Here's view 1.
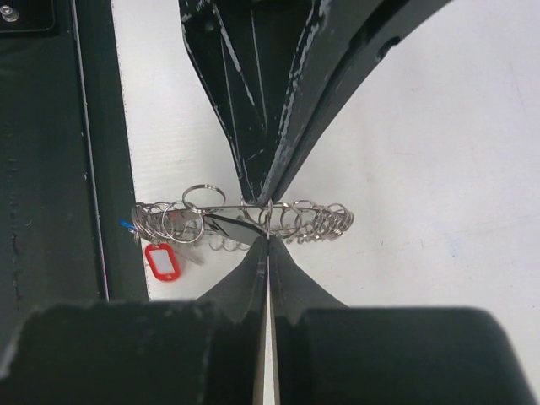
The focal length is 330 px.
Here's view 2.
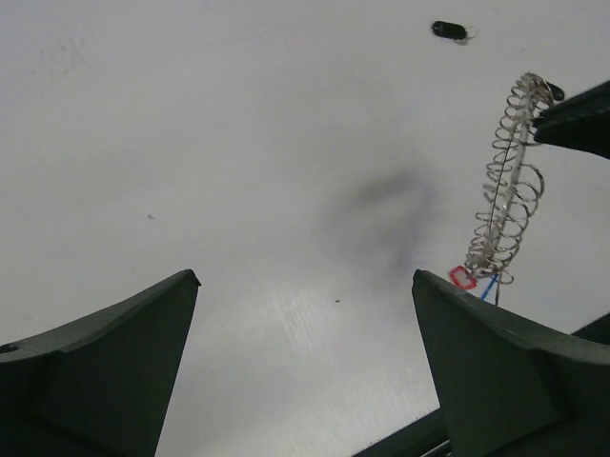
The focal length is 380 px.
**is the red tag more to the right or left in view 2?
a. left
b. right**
b

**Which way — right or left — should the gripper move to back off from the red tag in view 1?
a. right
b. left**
a

